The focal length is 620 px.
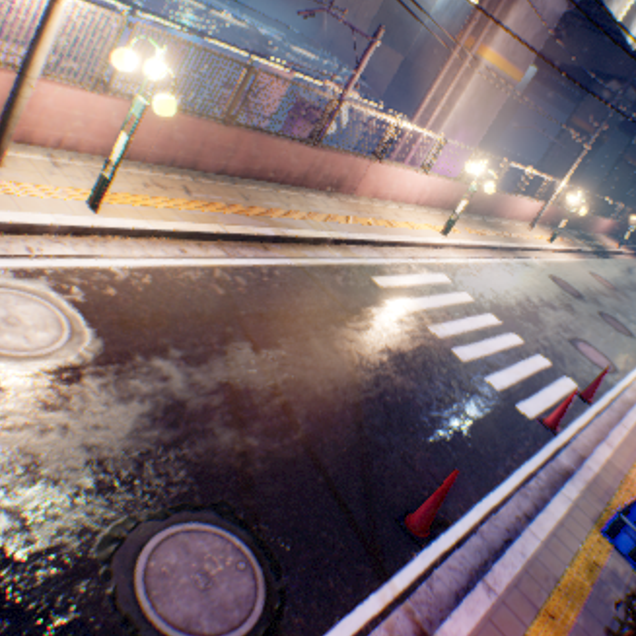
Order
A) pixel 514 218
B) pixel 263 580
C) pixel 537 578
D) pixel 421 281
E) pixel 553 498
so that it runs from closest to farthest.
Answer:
pixel 263 580 < pixel 537 578 < pixel 553 498 < pixel 421 281 < pixel 514 218

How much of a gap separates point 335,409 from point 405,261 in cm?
679

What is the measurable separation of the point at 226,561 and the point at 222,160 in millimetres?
8114

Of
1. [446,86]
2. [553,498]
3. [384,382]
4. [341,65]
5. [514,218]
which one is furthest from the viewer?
[341,65]

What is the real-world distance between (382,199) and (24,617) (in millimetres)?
13579

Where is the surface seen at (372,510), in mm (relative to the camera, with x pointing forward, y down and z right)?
(6968, 1997, 642)

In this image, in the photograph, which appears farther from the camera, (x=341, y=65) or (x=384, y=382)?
(x=341, y=65)

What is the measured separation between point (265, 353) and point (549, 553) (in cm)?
423

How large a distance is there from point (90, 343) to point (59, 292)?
86 centimetres

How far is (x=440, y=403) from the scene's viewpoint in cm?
955

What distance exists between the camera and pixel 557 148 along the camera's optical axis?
95.1 feet

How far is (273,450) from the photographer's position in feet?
23.0

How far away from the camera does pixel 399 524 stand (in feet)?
22.8

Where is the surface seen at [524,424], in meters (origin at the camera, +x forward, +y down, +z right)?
(10.31, 1.75, 3.49)

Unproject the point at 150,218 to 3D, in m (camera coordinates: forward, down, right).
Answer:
(9.47, -1.51, -2.35)

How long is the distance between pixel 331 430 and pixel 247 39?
33.1 metres

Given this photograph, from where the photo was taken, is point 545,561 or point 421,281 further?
point 421,281

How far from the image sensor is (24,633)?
462 cm

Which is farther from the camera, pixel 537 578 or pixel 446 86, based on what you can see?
pixel 446 86

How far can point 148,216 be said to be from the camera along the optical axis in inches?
374

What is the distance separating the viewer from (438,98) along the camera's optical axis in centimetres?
1971

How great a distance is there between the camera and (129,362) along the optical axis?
23.3ft

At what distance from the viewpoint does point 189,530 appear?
577cm
